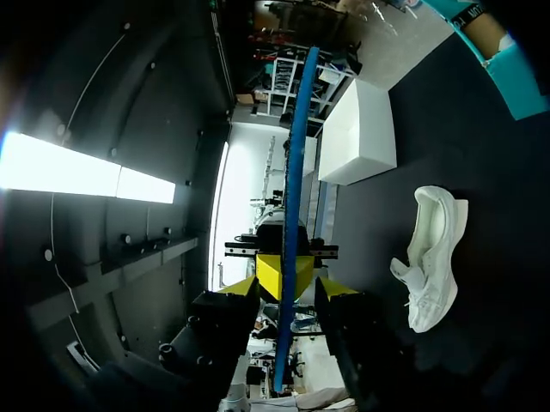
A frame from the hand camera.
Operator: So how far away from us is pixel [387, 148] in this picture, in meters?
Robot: about 0.454 m
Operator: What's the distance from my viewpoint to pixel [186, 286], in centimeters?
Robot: about 451.4 cm
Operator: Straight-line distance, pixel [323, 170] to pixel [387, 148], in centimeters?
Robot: about 32.6 cm
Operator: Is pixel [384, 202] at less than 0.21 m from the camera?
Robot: no
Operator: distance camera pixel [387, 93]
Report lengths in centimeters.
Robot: about 47.2 cm
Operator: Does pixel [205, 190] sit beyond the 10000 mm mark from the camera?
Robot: no
